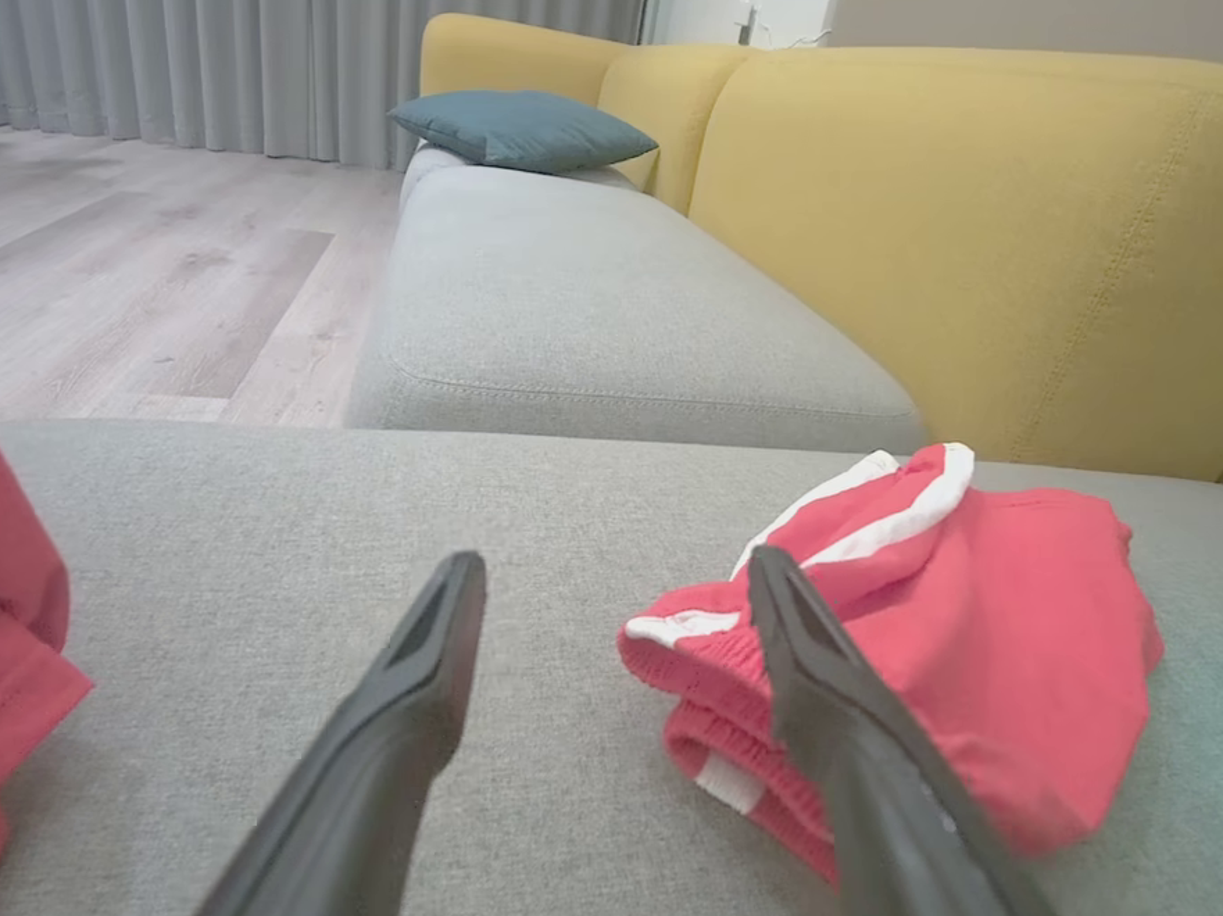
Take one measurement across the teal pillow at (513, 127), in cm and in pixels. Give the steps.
Actual size ≈ 64.7 cm
Edges: (392, 110), (654, 148)
Apparent size = sqrt((654 - 392)^2 + (148 - 110)^2) = 265 px
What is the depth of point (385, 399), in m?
0.567
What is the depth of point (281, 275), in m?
1.698
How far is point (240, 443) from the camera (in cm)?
36.8
